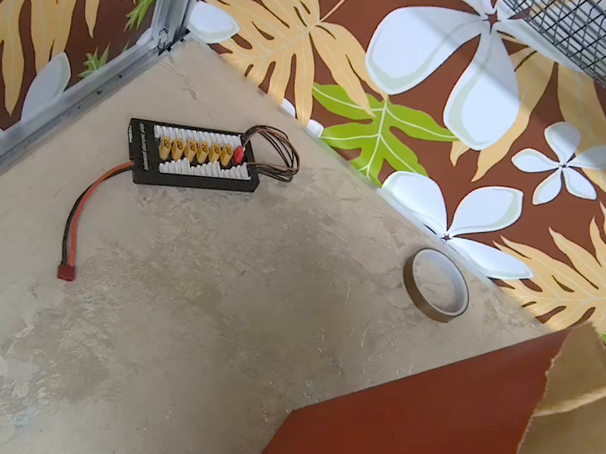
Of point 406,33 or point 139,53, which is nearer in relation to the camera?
point 406,33

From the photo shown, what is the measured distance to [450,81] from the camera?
553 millimetres

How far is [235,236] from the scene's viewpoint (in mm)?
479

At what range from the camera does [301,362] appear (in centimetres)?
44.5

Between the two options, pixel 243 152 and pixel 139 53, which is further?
pixel 139 53

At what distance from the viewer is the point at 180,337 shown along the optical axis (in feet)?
1.300

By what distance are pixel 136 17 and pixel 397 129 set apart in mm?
355

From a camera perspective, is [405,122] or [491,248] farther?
[491,248]

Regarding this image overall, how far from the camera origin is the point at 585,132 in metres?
0.530

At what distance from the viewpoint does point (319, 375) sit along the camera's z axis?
44.7 centimetres

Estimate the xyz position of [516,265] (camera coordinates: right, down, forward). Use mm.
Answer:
(285, 51, 658)

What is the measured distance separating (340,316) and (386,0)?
0.326 meters

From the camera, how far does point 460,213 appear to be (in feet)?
2.119

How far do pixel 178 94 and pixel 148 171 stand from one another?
0.439 ft

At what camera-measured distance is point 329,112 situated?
0.637 m

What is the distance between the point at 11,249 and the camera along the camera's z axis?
36.0 centimetres

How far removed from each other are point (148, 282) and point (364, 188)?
324mm

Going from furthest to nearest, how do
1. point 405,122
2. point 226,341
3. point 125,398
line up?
1. point 405,122
2. point 226,341
3. point 125,398

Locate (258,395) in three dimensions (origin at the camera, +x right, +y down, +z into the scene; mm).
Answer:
(-43, 145, 406)

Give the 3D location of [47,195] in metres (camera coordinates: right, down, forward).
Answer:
(-0.236, -0.027, 0.398)

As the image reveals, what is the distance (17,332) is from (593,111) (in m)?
0.581

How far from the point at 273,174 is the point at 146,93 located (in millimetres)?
169

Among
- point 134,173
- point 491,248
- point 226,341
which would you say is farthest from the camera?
point 491,248
